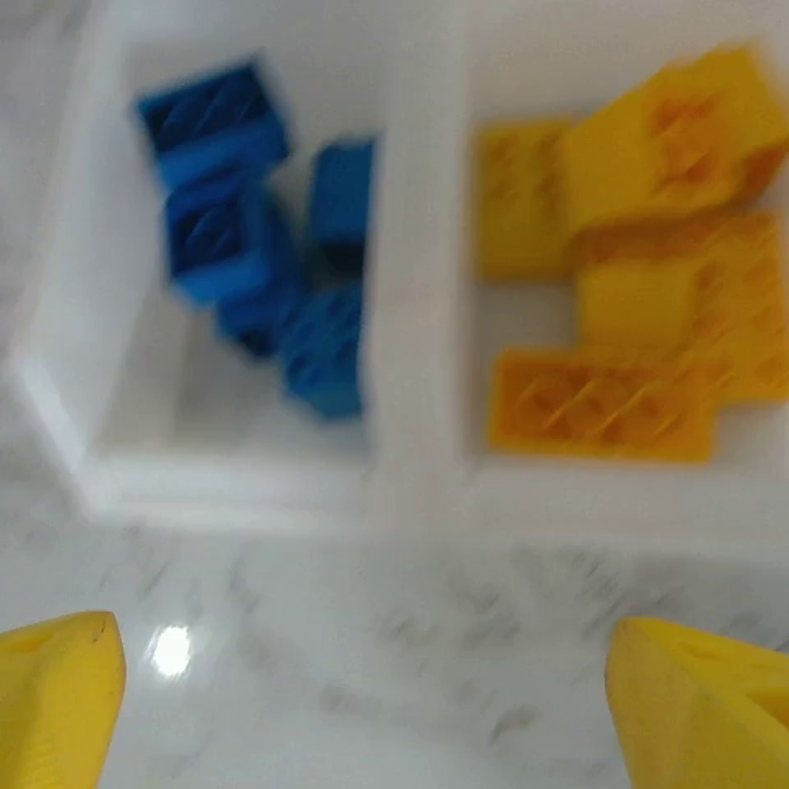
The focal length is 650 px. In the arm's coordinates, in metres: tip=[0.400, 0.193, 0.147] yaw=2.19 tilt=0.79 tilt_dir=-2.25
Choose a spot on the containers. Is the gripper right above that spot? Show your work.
Containers: at (395, 495)
Spot straight below the gripper: (469, 633)
Gap right in the picture ≈ -0.014 m
Gap up in the picture ≈ 0.038 m
Picture right, in the arm's axes = (cos(yaw), sin(yaw)) = (cos(2.19), sin(2.19)) = (-0.580, 0.814)
Picture up, in the arm's axes = (-sin(yaw), cos(yaw)) = (-0.814, -0.580)
Move = gap right · picture right + gap up · picture up = -0.014 · (-0.580, 0.814) + 0.038 · (-0.814, -0.580) = (-0.023, -0.033) m
Target = tip + move = (0.400, 0.193) + (-0.023, -0.033) = (0.377, 0.160) m
Distance to move = √((-0.023)² + (-0.033)²) = 0.040 m
Lined up (within 0.02 m)? 0.040 ≥ 0.02, so no
